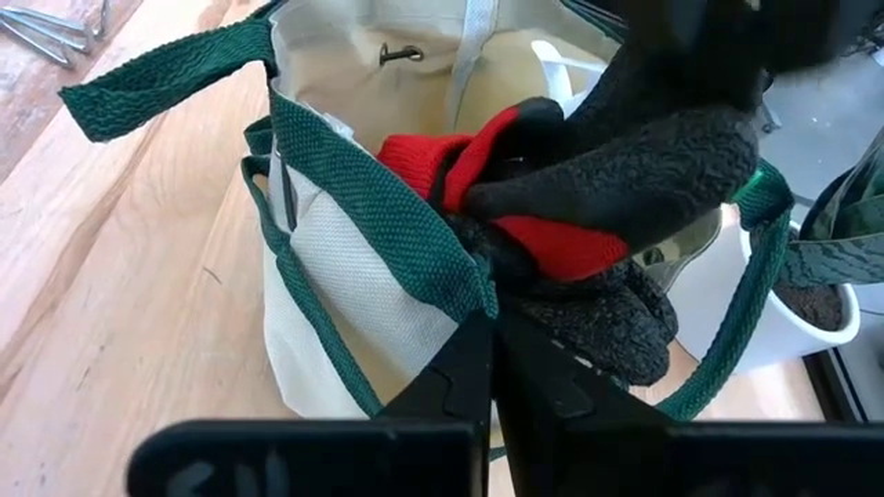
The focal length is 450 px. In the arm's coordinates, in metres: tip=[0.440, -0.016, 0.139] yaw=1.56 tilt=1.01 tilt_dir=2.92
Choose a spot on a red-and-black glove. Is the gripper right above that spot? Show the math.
Red-and-black glove: at (580, 221)
Spot straight below the gripper: (487, 328)
Offset right in the image ≈ 0.013 m
Offset up in the image ≈ 0.016 m
Image right, in the arm's axes = (cos(yaw), sin(yaw)) = (cos(1.56), sin(1.56)) = (0.011, 1.000)
Image up, in the arm's axes = (-sin(yaw), cos(yaw)) = (-1.000, 0.011)
Move = offset right × image right + offset up × image up = 0.013 × (0.011, 1.000) + 0.016 × (-1.000, 0.011) = (-0.016, 0.013) m
New position = tip + move = (0.440, -0.016) + (-0.016, 0.013) = (0.424, -0.003) m
Distance to move = √((-0.016)² + 0.013²) = 0.021 m
Lined up (within 0.02 m)? 0.021 ≥ 0.02, so no
